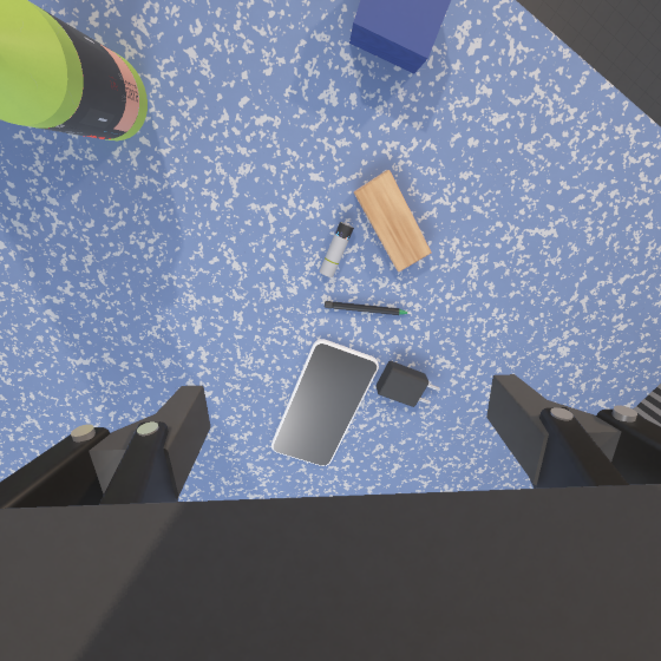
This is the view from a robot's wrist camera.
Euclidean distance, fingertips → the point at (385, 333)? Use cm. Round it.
Approximately 28 cm
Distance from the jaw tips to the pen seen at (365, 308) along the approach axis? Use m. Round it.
Approximately 0.25 m
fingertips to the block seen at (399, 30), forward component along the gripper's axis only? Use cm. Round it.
Approximately 22 cm
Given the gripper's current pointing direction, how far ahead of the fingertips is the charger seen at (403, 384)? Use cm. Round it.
Approximately 24 cm
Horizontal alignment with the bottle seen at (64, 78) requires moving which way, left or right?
Left
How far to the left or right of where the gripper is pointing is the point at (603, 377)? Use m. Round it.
Right: 0.30 m
